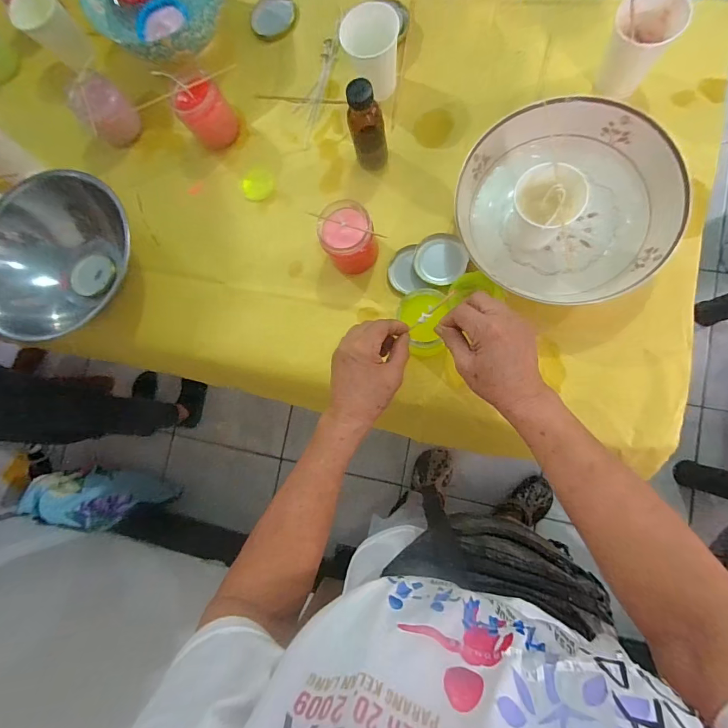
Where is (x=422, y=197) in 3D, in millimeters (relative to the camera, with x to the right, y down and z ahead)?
(79, -223, 516)

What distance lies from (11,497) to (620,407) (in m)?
1.460

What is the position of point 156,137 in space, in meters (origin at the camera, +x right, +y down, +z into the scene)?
(-0.305, -0.333, 0.569)

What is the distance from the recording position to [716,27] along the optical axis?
0.442 metres

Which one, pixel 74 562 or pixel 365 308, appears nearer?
pixel 365 308

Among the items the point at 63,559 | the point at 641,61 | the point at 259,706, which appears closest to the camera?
the point at 259,706

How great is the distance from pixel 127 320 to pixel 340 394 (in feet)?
1.231

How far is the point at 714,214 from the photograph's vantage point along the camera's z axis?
101.3 cm

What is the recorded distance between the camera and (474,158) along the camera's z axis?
0.466m

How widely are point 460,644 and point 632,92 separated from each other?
0.622m

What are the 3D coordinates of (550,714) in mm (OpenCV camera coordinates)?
(108, 203, 224)

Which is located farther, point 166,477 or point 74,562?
point 166,477

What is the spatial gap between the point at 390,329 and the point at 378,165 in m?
0.256

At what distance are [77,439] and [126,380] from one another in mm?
218

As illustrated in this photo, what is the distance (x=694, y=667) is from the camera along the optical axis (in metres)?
0.253

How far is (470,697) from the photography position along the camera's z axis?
0.226m

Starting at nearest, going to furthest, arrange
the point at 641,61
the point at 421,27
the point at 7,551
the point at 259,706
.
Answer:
the point at 259,706, the point at 641,61, the point at 421,27, the point at 7,551

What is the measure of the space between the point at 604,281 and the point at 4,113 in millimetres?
910

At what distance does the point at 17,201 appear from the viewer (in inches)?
19.66

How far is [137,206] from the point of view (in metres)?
0.567

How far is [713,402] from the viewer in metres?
1.007

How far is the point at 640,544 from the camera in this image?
0.952 feet

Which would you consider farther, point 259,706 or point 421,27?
point 421,27
